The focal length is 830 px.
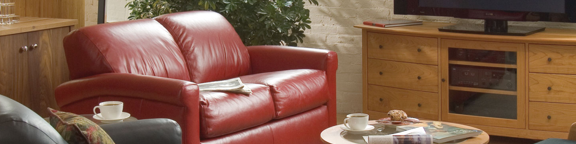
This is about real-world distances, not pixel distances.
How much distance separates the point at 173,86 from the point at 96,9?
2787 mm

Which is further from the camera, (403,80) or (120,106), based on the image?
(403,80)

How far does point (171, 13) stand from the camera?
187 inches

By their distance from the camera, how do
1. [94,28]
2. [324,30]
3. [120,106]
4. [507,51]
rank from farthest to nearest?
[324,30] > [507,51] > [94,28] > [120,106]

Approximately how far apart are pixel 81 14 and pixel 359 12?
1.78 meters

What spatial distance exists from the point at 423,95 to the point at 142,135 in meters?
2.48

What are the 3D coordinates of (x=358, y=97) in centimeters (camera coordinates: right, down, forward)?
(47, 17, 559)

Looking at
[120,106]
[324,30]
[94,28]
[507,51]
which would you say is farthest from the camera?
[324,30]

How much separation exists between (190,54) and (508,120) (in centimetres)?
181

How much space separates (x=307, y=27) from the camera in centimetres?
512

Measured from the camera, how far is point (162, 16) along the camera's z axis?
429 centimetres

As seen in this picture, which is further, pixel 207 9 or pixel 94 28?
pixel 207 9

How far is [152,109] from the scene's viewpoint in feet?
11.4

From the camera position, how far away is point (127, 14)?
18.3 ft

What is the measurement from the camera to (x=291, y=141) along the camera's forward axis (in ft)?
13.0

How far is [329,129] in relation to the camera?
10.5ft

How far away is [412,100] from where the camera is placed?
16.0ft

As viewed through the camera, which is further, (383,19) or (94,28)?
(383,19)

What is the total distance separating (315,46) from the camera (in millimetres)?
5652

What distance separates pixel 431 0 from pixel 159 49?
176 cm

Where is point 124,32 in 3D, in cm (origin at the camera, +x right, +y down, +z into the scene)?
(-77, -18, 393)

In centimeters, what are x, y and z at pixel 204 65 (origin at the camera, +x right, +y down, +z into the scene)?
(-42, -4, 419)

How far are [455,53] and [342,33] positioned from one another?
40.2 inches
